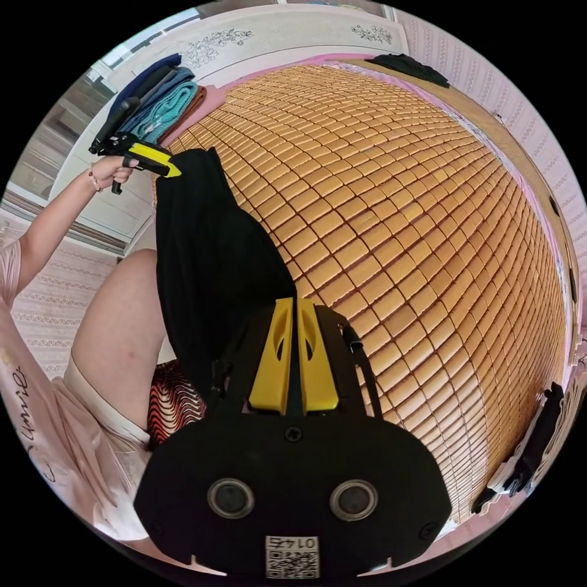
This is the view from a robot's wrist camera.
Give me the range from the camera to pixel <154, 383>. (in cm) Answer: about 27.3 centimeters
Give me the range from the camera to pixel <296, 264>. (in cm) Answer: about 21.3 centimeters
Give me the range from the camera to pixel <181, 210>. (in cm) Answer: about 23.4 centimeters
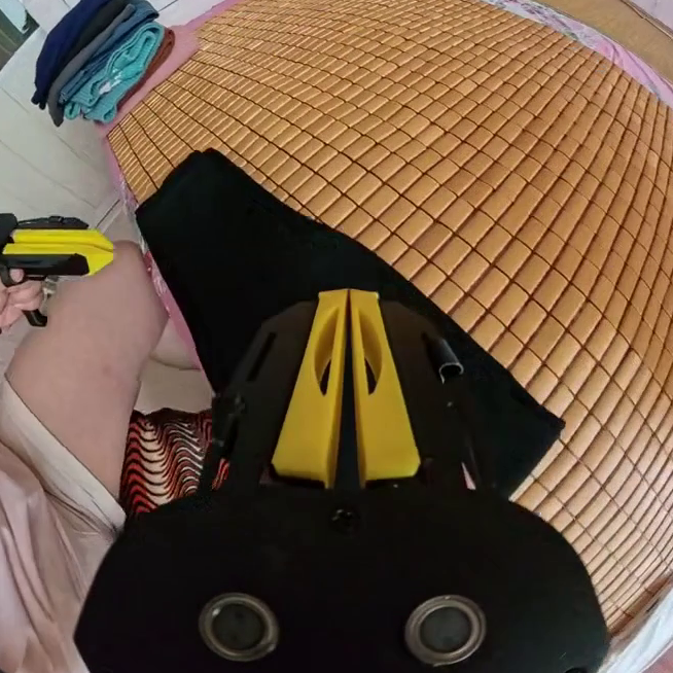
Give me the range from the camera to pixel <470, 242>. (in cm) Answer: about 27.0 centimeters
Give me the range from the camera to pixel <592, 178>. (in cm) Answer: about 23.6 centimeters
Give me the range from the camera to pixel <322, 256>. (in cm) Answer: about 29.3 centimeters
